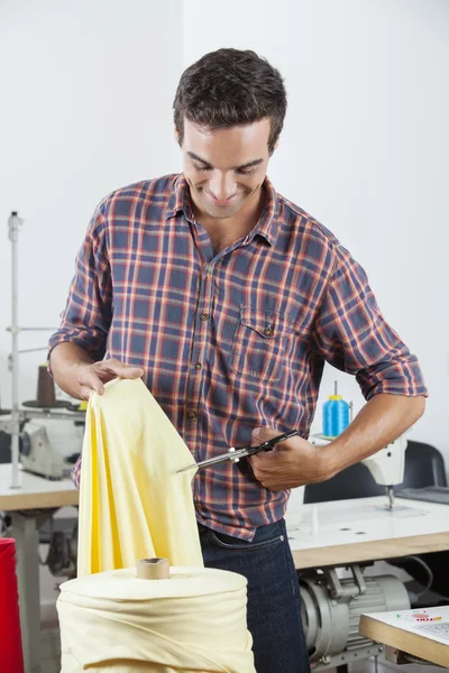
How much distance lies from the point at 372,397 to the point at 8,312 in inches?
123

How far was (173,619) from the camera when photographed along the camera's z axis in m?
1.07

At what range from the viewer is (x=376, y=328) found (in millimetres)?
1794

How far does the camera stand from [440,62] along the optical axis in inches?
158

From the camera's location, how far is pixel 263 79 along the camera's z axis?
1.56 metres

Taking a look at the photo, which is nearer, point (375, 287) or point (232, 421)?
point (232, 421)

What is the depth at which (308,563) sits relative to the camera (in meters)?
2.67

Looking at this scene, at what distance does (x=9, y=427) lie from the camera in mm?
3303

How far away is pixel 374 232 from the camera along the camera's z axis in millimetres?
4297

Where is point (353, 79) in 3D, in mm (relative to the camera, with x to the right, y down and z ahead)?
(582, -1167, 4285)

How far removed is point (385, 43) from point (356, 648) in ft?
8.60

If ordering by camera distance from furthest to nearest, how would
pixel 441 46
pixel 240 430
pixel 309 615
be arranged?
1. pixel 441 46
2. pixel 309 615
3. pixel 240 430

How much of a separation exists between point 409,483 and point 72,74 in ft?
8.68

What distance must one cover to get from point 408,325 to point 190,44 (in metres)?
1.95

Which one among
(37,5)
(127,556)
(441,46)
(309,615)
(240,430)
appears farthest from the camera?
(37,5)

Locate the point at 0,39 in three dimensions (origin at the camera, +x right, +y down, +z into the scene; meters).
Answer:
(-1.11, -1.47, 4.68)

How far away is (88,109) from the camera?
4.84 meters

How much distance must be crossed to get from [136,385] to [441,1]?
3106 millimetres

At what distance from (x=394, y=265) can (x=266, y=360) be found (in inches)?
104

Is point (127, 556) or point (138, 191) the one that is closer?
point (127, 556)

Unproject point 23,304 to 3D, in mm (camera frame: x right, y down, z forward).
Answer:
(-1000, -159, 4695)

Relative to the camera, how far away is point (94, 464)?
4.77 ft

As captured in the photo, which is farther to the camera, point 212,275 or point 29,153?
point 29,153
